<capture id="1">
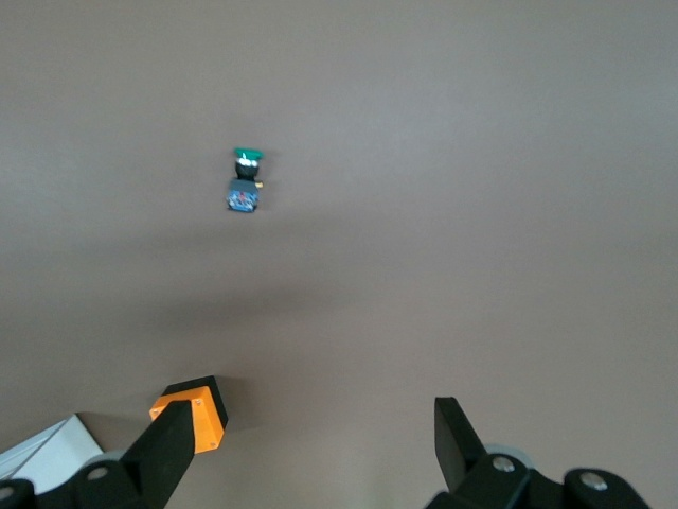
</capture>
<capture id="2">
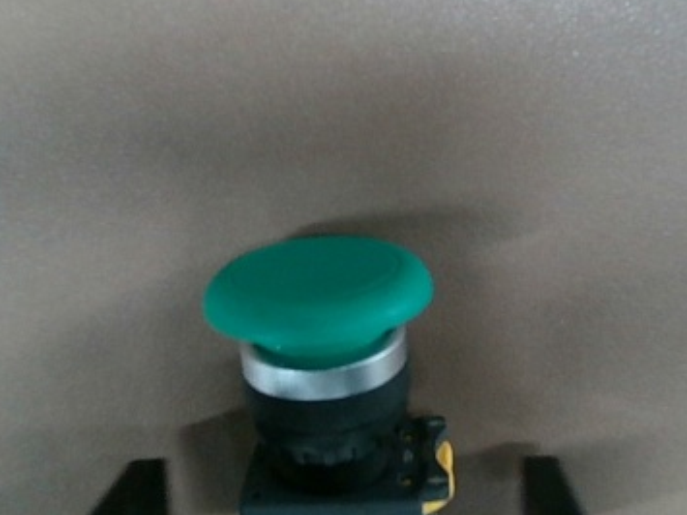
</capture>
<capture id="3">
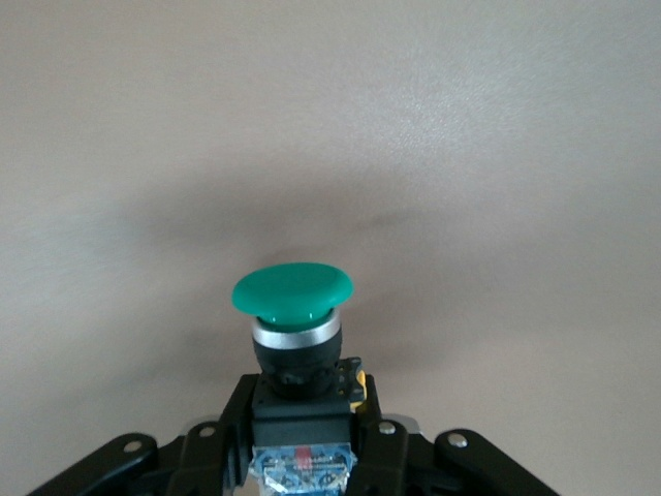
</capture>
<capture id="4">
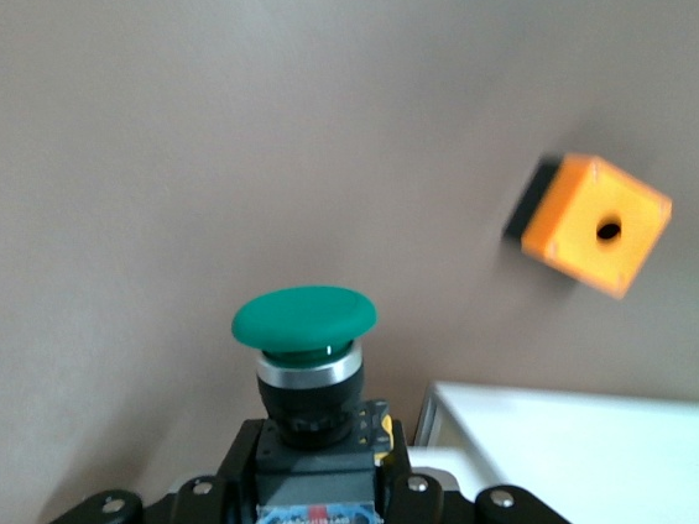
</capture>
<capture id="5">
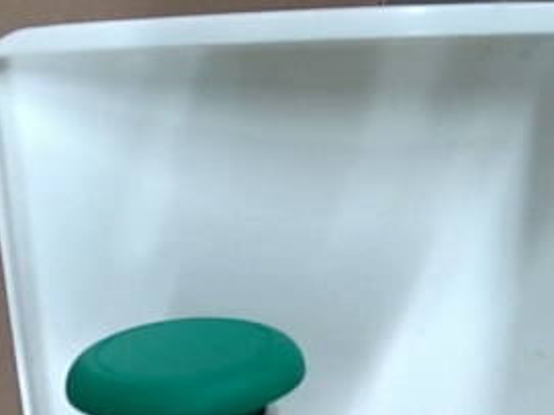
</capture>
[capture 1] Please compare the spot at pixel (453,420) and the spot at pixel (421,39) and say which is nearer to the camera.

The spot at pixel (453,420)

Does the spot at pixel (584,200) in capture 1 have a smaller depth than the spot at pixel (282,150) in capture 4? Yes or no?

No

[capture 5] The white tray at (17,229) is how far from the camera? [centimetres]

16.8 cm

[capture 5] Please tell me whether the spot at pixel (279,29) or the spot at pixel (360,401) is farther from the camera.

The spot at pixel (360,401)

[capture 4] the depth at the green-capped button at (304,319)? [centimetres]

12.9 cm

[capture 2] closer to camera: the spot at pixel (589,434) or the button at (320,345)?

The button at (320,345)

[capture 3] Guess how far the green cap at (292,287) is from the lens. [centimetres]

13.0 cm

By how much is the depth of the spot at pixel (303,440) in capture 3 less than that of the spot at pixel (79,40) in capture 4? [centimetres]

17.1 cm

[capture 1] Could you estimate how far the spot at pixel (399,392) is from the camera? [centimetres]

61.6 cm

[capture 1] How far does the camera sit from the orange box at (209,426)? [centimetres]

54.9 cm

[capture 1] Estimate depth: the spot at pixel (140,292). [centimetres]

56.9 cm

